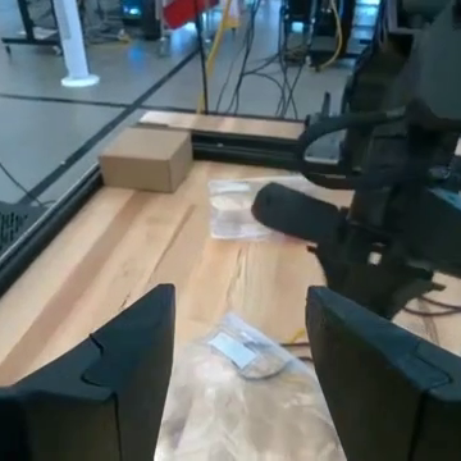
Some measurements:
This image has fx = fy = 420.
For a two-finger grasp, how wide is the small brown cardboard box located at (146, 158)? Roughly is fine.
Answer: 5 inches
